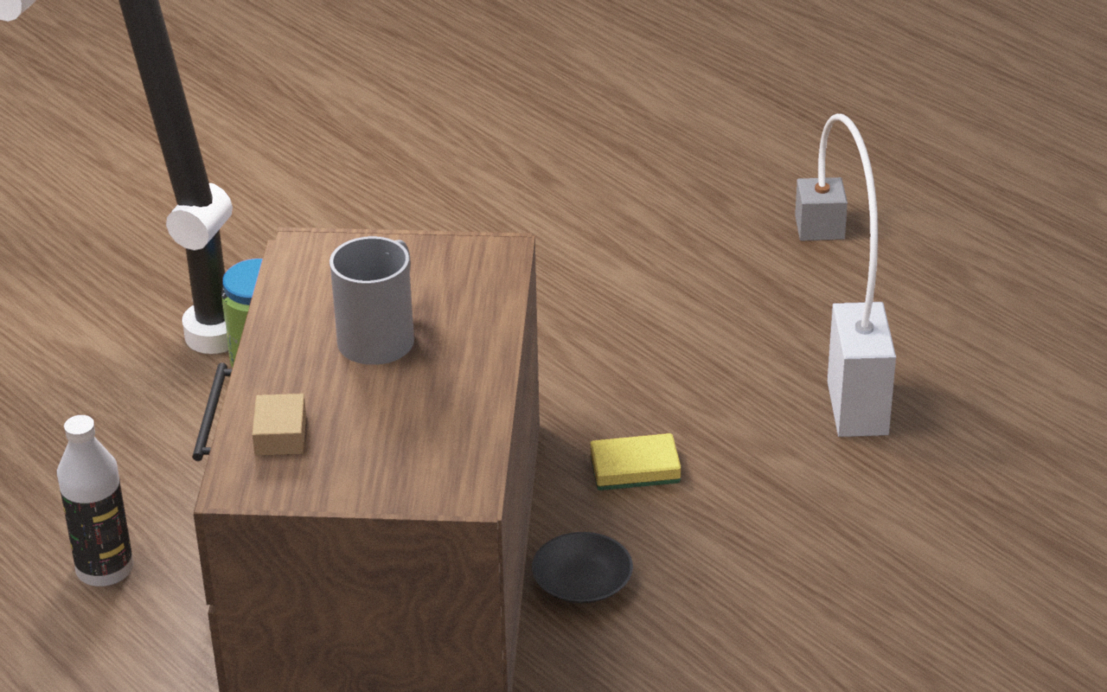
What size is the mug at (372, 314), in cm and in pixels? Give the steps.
True size ≈ 13.0 cm
Endpoints: (369, 237), (374, 364)
Size in pixels = sqrt((374 - 369)^2 + (364 - 237)^2) = 127 px
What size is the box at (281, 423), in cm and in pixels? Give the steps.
True size ≈ 5.0 cm
Endpoints: (254, 425), (305, 423)
Size in pixels = sqrt((305 - 254)^2 + (425 - 423)^2) = 51 px
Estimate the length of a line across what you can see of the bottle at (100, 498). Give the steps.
True size ≈ 6.1 cm
Endpoints: (63, 505), (121, 495)
Size in pixels = sqrt((121 - 63)^2 + (505 - 495)^2) = 59 px
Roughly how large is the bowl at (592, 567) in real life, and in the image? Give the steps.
True size ≈ 10.8 cm
Endpoints: (532, 567), (632, 567)
Size in pixels = 632 - 532 = 100 px
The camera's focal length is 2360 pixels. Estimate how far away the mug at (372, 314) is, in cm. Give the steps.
Distance = focal length * true size / size in pixels = 2360 * 13.0 / 127 = 241.6 cm
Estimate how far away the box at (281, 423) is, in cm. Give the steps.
Distance = focal length * true size / size in pixels = 2360 * 5.0 / 51 = 231.4 cm
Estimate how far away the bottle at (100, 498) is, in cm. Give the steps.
Distance = focal length * true size / size in pixels = 2360 * 6.1 / 59 = 244.0 cm
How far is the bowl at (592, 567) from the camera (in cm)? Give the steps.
Distance = focal length * true size / size in pixels = 2360 * 10.8 / 100 = 254.9 cm
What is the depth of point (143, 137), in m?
3.26
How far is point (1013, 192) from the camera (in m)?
3.12
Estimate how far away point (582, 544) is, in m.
2.57
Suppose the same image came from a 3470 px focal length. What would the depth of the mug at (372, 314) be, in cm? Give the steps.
Distance = focal length * true size / size in pixels = 3470 * 13.0 / 127 = 355.2 cm
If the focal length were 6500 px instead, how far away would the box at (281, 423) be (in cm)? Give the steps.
Distance = focal length * true size / size in pixels = 6500 * 5.0 / 51 = 637.3 cm
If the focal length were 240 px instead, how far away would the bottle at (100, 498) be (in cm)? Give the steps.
Distance = focal length * true size / size in pixels = 240 * 6.1 / 59 = 24.8 cm
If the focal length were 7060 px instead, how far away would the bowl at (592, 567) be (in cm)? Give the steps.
Distance = focal length * true size / size in pixels = 7060 * 10.8 / 100 = 762.5 cm
